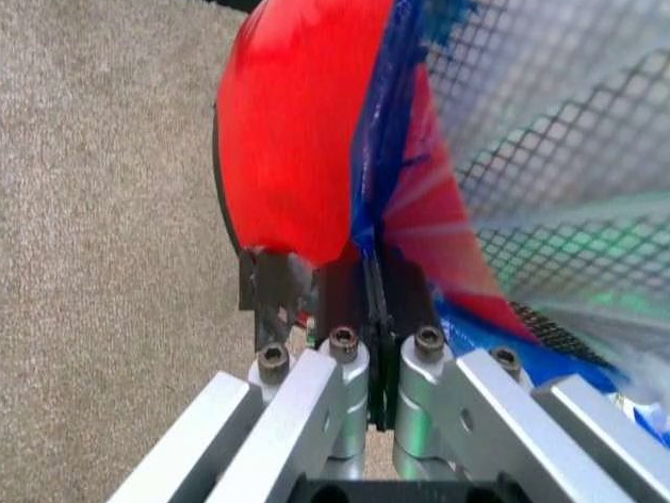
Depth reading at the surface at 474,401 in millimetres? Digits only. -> 71
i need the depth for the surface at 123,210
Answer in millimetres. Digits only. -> 328
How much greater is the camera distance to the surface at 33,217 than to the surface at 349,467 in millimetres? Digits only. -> 193
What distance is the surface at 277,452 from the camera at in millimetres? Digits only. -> 61
